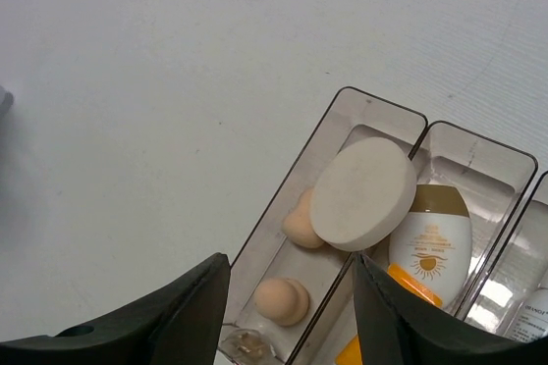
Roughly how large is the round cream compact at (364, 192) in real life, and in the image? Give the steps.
Physical span ~ 8.3 cm
Edge pixels: (327, 242), (399, 147)
Span in pixels = sqrt((399 - 327)**2 + (242 - 147)**2) = 119 px
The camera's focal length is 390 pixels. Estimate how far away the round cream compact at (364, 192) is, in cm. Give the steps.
Distance from the camera = focal length * physical span / span in pixels = 390 * 8.3 / 119 = 27.2 cm
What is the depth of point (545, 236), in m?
0.29
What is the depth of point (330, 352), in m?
0.32
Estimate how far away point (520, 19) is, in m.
0.34
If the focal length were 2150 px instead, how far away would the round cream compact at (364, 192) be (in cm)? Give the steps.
Distance from the camera = focal length * physical span / span in pixels = 2150 * 8.3 / 119 = 150.0 cm
